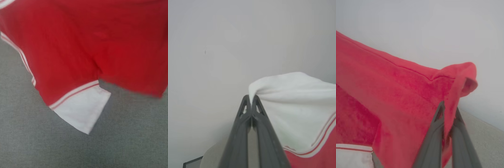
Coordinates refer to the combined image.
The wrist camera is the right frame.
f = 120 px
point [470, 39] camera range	36.2 cm
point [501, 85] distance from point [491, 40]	19.5 cm
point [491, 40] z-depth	33.0 cm
